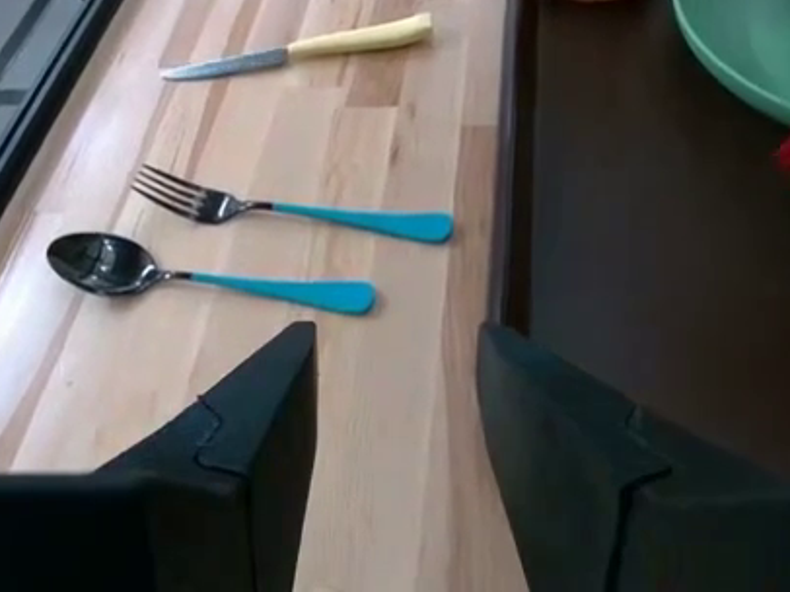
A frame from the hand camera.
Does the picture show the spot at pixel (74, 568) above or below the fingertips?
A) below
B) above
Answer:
A) below
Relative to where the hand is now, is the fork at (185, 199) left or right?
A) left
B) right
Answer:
A) left
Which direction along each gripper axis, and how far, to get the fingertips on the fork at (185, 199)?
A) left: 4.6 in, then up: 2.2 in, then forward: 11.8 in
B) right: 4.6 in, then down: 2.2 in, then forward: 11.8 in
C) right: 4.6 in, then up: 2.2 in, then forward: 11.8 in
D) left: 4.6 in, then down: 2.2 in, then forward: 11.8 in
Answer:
D) left: 4.6 in, then down: 2.2 in, then forward: 11.8 in
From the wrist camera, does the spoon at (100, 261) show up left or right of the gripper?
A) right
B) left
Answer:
B) left
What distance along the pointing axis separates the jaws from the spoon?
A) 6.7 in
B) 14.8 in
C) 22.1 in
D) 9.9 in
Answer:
D) 9.9 in
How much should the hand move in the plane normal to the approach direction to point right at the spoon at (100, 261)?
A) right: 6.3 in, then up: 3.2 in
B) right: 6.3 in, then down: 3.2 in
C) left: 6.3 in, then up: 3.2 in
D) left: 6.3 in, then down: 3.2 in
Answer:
D) left: 6.3 in, then down: 3.2 in
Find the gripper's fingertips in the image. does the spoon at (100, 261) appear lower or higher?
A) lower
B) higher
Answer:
B) higher
